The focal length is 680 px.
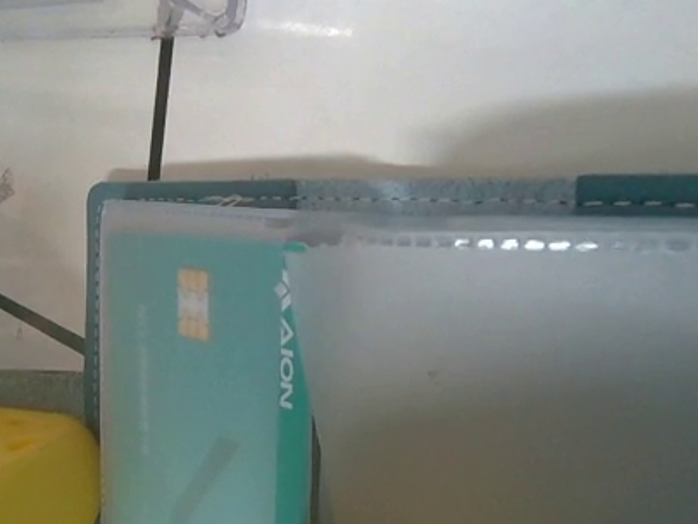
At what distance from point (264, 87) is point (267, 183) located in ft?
0.052

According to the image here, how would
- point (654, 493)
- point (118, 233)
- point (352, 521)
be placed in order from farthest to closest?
point (118, 233)
point (352, 521)
point (654, 493)

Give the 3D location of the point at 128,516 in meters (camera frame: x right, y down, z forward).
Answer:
(-0.041, 0.048, 0.121)

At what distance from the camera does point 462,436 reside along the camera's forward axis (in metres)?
0.078

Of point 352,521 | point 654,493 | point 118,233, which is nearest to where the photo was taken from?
point 654,493

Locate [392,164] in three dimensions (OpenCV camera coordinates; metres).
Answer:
(0.006, -0.013, 0.098)

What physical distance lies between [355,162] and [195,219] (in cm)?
2.6

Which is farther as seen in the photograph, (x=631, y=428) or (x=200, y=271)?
(x=200, y=271)

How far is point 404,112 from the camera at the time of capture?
97 millimetres

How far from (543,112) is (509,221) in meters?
0.017

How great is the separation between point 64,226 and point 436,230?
0.105 meters

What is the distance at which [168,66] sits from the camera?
0.421 ft

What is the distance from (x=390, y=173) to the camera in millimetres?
98

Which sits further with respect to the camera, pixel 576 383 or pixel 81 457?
pixel 81 457

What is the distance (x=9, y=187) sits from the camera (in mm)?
169

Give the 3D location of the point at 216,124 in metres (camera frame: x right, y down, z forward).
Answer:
(-0.023, -0.024, 0.120)

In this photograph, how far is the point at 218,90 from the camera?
0.120m

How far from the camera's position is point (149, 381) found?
0.114 metres

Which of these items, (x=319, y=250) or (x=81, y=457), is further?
(x=81, y=457)

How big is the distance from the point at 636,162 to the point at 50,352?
13.5 cm

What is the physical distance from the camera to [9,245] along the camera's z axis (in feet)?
0.558

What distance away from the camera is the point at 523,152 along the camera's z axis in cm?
8.6

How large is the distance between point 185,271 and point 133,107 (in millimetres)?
46
